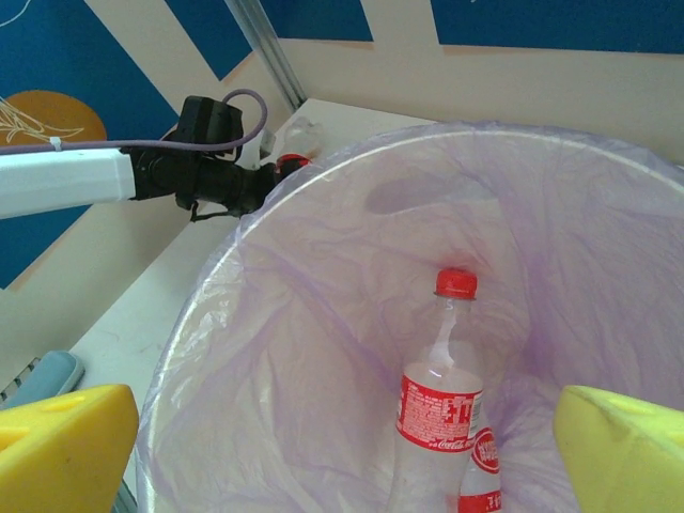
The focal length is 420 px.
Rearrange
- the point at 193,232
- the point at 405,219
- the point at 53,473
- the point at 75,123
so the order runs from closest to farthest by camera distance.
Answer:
the point at 53,473, the point at 405,219, the point at 75,123, the point at 193,232

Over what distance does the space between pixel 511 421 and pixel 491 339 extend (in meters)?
0.085

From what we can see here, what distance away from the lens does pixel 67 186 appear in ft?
1.331

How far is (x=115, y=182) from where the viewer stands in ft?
1.418

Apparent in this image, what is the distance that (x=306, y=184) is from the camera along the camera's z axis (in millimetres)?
261

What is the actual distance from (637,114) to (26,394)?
933mm

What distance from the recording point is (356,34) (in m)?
0.693

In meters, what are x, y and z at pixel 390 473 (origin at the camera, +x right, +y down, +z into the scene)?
(0.052, 0.222, 0.426)

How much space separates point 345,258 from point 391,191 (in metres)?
0.062

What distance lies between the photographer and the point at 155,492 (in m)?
0.182

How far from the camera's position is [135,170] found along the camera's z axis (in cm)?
44.2

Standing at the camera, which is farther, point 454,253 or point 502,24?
point 502,24

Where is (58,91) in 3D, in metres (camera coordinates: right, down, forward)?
(-0.432, -0.253, 0.638)

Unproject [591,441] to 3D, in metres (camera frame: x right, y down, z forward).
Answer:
(0.049, 0.036, 0.081)

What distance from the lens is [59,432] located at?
0.071 m

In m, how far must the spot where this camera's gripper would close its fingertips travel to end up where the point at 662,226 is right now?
0.175

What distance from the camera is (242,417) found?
259 millimetres

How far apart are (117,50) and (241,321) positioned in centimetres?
63.9

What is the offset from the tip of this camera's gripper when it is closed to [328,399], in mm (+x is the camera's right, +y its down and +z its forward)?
(-11, 85, 255)

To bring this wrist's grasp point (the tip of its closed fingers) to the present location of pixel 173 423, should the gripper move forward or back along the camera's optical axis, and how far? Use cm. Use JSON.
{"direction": "forward", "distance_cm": 11.2}

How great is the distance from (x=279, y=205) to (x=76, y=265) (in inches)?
25.63

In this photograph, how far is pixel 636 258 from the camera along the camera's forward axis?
0.210 metres

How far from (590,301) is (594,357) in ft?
0.213

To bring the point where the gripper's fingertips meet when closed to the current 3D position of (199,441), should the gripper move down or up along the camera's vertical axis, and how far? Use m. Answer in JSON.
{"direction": "down", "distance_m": 0.062}

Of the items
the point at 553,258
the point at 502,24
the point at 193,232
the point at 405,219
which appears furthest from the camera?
the point at 193,232

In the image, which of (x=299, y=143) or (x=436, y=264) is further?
(x=299, y=143)

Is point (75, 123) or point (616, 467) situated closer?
point (616, 467)
